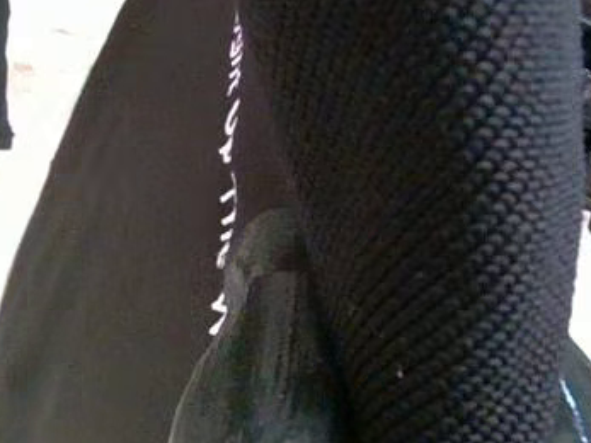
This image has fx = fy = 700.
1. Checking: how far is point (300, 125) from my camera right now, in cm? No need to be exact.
around 6 cm
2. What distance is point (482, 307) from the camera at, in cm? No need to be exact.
around 6 cm
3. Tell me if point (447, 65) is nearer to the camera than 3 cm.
no
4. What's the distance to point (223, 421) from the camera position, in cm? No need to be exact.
around 6 cm
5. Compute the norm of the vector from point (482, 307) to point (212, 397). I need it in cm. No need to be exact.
around 3 cm
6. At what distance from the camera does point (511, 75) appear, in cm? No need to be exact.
around 5 cm
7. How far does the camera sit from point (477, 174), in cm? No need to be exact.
around 5 cm
